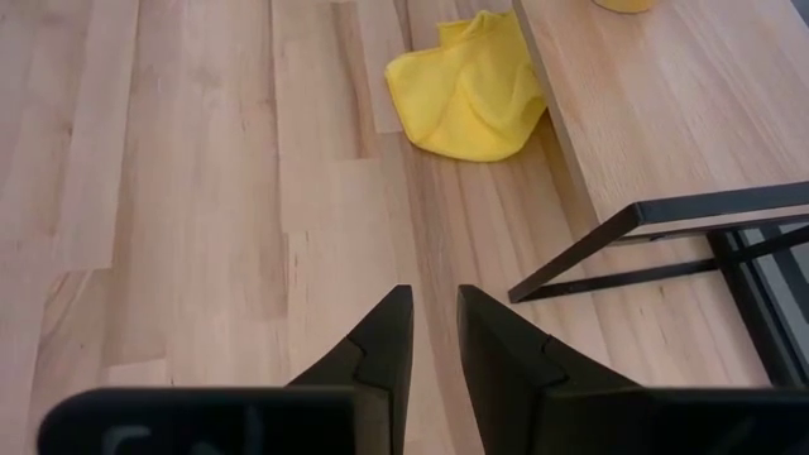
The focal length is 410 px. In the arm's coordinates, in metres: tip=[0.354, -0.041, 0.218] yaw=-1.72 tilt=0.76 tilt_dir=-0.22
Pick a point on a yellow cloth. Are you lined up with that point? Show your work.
Yellow cloth: pixel (464, 86)
Going straight down, the gripper lands at: (394, 367)
Offset right in the image ≈ 0.068 m
Offset up in the image ≈ 0.268 m
Image right, in the arm's axes = (cos(yaw), sin(yaw)) = (cos(-1.72), sin(-1.72)) = (-0.149, -0.989)
Image up, in the arm's axes = (-sin(yaw), cos(yaw)) = (0.989, -0.149)
Move = offset right × image right + offset up × image up = 0.068 × (-0.149, -0.989) + 0.268 × (0.989, -0.149) = (0.255, -0.107) m
Target = tip + move = (0.354, -0.041) + (0.255, -0.107) = (0.609, -0.148) m
Length of the move = √(0.255² + (-0.107)²) = 0.277 m
Lined up (within 0.02 m)? 0.277 ≥ 0.02, so no
